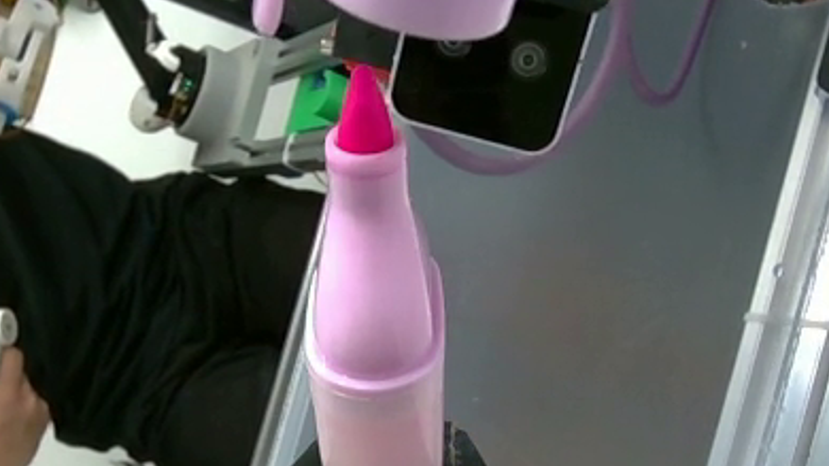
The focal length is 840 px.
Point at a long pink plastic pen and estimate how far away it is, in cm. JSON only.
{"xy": [375, 315], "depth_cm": 8.2}
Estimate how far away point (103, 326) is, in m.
1.012
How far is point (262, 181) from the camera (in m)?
1.006
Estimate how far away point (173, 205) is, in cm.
105.9
